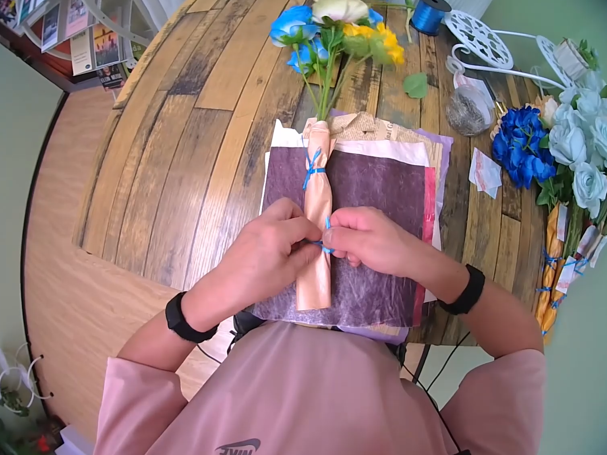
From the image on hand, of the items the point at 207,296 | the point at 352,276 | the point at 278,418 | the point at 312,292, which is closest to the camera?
the point at 278,418

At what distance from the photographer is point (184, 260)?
372 mm

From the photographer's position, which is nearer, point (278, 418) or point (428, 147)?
point (278, 418)

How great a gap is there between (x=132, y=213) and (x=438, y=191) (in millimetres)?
548

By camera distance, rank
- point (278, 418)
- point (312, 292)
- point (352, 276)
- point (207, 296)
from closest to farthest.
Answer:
point (278, 418) < point (207, 296) < point (312, 292) < point (352, 276)

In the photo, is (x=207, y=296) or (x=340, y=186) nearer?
(x=207, y=296)

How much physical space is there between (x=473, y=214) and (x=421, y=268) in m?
0.251

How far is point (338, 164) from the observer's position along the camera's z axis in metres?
0.377

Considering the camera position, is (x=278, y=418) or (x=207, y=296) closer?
(x=278, y=418)

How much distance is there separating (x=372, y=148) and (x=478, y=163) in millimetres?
236

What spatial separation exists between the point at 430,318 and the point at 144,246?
51.0 centimetres

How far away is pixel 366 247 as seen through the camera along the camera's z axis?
25.6 centimetres

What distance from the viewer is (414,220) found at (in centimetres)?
37.4

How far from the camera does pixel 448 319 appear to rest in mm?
366

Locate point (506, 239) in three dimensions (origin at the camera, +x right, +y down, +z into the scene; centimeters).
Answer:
(41.1, 2.2, 38.1)

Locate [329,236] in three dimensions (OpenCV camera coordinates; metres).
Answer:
(0.031, 0.011, 0.293)

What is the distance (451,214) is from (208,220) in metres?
0.412

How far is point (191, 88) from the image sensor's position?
1.321ft

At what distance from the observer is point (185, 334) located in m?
0.237

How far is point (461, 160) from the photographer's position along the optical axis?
397 mm

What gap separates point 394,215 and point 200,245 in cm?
31.3

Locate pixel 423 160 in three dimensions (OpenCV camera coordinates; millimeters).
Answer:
(205, -116, 380)

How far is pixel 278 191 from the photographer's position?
37.8 cm
